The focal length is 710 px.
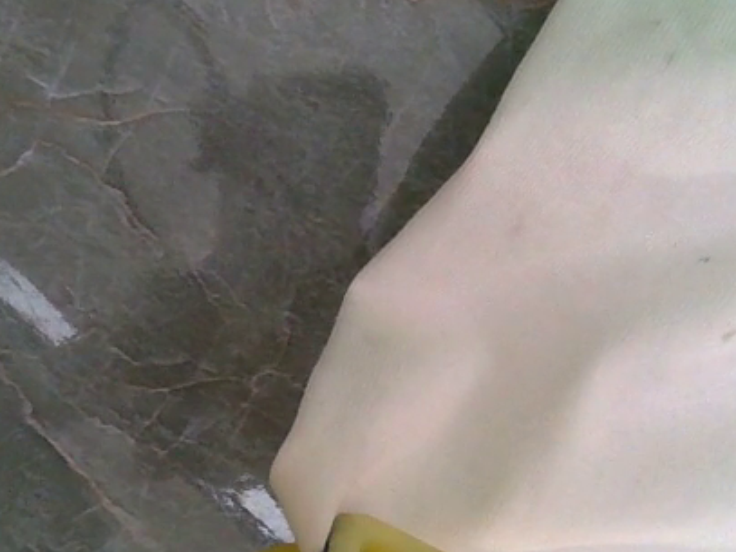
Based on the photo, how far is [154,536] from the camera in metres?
0.12

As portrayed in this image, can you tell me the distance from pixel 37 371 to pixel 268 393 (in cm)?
3.9

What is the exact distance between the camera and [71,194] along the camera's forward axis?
111 millimetres

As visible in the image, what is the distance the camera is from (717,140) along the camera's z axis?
0.399ft

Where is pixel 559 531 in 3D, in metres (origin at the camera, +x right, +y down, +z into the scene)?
(0.034, 0.045, 0.128)

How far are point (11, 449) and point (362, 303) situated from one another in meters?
0.07

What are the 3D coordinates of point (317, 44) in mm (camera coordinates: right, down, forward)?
(-8, -36, 111)

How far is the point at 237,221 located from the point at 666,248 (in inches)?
2.82

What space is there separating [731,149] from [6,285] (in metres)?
0.12

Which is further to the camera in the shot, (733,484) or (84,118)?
(733,484)

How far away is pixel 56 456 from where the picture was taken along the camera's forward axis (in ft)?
0.39

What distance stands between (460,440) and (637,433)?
0.03 m

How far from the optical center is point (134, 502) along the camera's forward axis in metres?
0.12

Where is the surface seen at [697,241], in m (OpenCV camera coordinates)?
(0.055, -0.006, 0.123)

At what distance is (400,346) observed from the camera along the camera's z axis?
0.399 feet

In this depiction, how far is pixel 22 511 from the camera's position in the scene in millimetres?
119

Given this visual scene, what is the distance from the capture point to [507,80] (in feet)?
0.38

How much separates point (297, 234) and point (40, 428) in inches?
2.18

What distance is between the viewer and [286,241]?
11.6 cm
